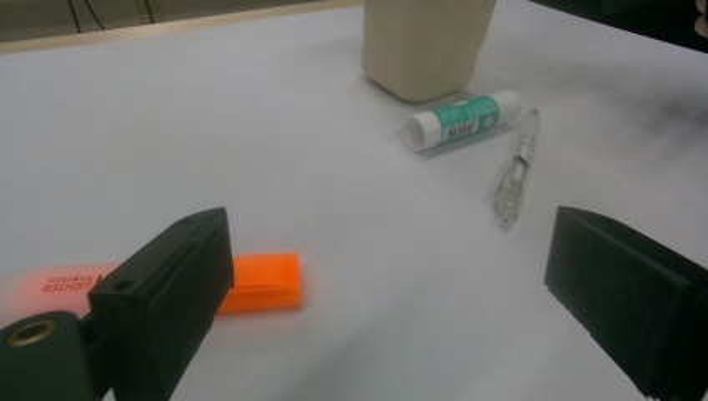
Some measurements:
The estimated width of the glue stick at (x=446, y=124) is 0.023 m.
